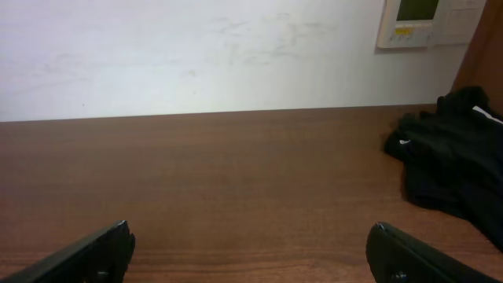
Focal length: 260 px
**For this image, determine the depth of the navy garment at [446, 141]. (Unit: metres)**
Around 0.408 m

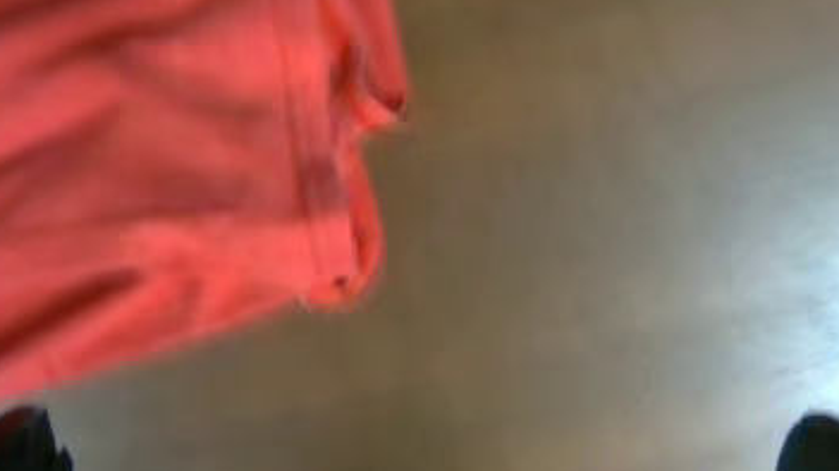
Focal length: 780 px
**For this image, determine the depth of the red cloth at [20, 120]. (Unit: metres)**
Around 0.289 m

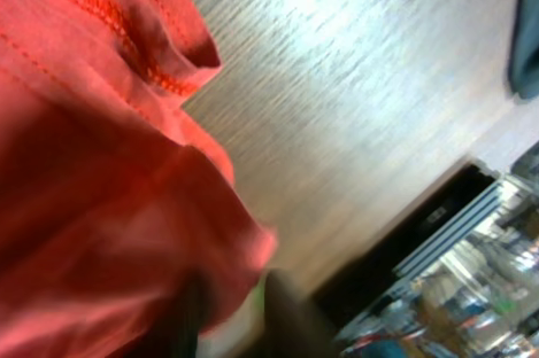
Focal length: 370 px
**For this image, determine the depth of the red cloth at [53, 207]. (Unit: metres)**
Around 0.123 m

